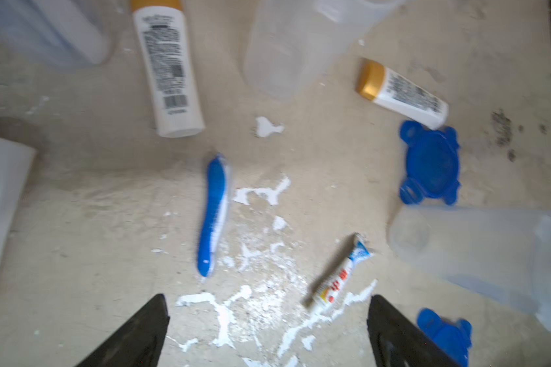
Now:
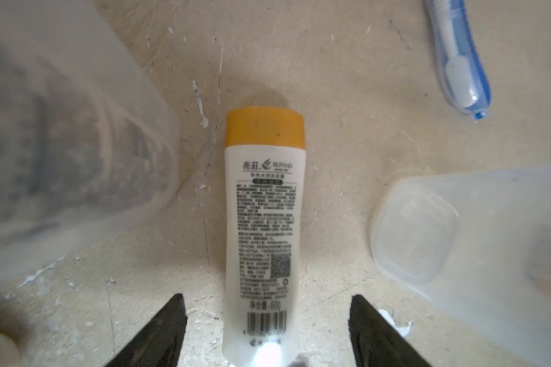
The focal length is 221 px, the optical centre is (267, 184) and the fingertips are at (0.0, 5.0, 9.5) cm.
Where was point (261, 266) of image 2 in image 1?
[165, 71]
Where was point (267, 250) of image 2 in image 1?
[166, 62]
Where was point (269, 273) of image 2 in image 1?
[170, 74]
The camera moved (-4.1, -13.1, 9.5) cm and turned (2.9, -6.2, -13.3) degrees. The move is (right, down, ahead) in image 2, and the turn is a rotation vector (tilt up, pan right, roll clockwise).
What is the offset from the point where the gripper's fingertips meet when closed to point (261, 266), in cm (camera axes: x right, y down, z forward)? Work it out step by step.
Match in image 1: (165, 71)
Lens distortion: small
Corrected for the turn = (165, 71) rotated by (-2.9, 6.2, 13.3) degrees = (220, 72)
Parallax in y = 72 - 266 = -194 px
Pixels from centre = 72 - 184 = -112 px
Depth = (focal length * move down - pixels from centre * move ahead) / parallax = (221 * (-13.1) - (-112) * 9.5) / (-194) = (-2895.1 - (-1064)) / (-194) = -1831.1 / (-194) = 9.4 cm
Right of the camera ~ -0.3 cm
Down from the camera ~ 3.3 cm
From the fingertips = (right, down, depth) - fingertips = (-0.3, 3.3, 9.4) - (0.0, 5.0, 9.5) = (-0.3, -1.7, -0.1) cm
Would closing now pinch that exact spot? maybe
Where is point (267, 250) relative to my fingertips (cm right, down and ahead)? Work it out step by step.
Match in image 1: (166, 62)
Lens distortion: small, but non-square pixels can throw off triangulation
Estimated depth ~ 10.4 cm
Right of the camera ~ 0.0 cm
Down from the camera ~ 2.9 cm
From the fingertips = (right, down, depth) - fingertips = (0.0, 2.9, 10.4) - (0.0, 5.0, 9.5) = (0.0, -2.1, 0.9) cm
Would closing now pinch that exact spot? no
